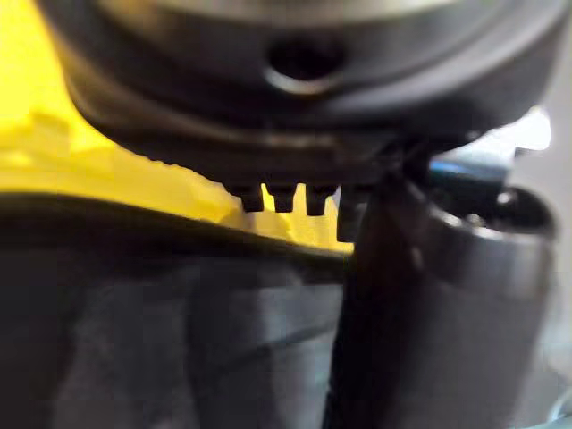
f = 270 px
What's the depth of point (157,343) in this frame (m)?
Roughly 0.099 m
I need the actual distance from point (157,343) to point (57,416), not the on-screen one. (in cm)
Roughly 3.2 cm
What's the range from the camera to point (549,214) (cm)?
Roughly 4.7 cm
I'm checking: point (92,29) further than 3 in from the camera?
No
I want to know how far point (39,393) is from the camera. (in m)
Roughly 0.076 m
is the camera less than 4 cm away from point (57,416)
No
